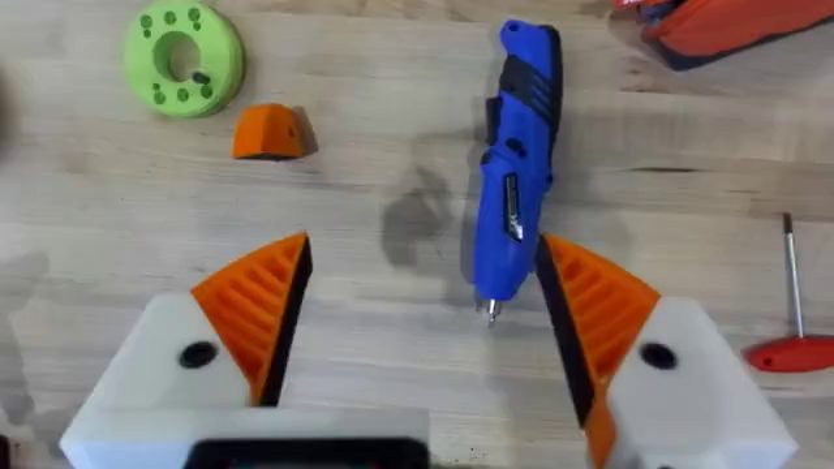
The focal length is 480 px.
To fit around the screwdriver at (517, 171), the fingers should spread 2.1 in.
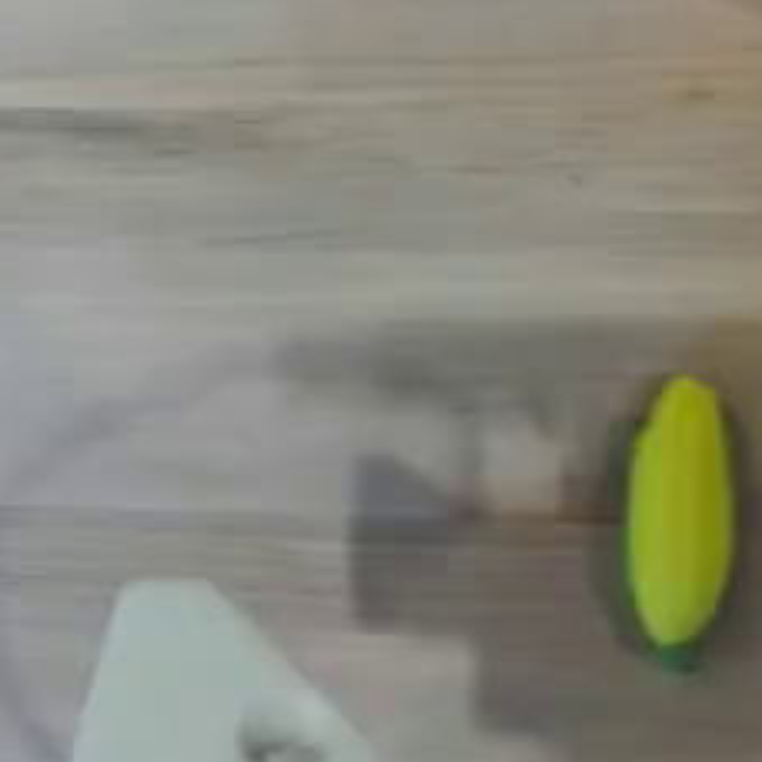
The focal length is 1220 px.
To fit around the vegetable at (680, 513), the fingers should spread 1.3 in.
